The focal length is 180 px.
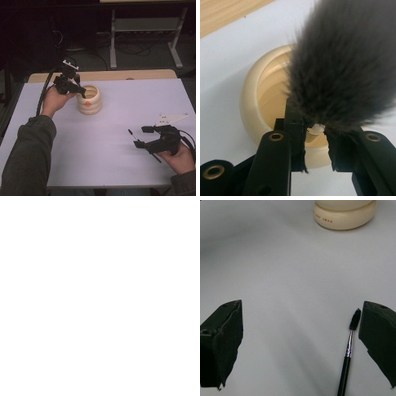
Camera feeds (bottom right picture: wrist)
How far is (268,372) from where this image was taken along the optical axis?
0.17m

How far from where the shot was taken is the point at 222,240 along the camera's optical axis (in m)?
0.33

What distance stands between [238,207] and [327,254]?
271 millimetres

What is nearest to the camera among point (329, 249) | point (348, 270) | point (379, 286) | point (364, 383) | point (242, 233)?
point (364, 383)

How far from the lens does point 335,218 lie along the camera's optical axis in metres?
0.27

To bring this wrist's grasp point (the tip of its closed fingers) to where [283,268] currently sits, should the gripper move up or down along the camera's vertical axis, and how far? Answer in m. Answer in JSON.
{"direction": "up", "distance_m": 0.052}

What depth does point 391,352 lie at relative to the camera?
79 mm

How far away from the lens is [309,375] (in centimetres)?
16.4

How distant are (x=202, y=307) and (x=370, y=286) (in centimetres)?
21.6

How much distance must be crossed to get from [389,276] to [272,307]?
0.15 m

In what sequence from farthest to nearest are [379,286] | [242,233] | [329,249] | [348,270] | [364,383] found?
[242,233] > [329,249] > [348,270] > [379,286] > [364,383]

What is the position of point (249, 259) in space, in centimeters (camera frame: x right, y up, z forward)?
(-7.8, 6.2, 27.9)

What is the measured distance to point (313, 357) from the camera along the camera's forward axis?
0.568 ft

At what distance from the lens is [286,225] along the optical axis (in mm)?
324

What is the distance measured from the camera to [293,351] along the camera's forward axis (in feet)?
0.59

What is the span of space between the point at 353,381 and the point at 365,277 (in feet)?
0.41

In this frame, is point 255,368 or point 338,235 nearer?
point 255,368

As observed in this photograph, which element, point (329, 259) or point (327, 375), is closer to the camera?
point (327, 375)

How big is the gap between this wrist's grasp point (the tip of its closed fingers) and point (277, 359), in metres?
0.09

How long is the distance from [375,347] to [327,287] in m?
0.14

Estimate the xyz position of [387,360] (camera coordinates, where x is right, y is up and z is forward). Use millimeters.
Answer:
(40, -28, 82)

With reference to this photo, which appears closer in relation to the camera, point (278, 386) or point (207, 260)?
point (278, 386)

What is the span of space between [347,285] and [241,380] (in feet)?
0.52

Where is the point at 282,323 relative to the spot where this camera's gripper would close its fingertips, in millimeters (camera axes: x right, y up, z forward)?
(-18, -21, 87)

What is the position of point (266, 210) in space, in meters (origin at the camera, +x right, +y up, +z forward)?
(-0.067, 0.184, 0.371)

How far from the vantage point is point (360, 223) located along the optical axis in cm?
28.1

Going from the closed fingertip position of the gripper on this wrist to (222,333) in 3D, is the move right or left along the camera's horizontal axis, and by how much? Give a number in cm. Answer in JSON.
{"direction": "left", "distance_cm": 3.1}
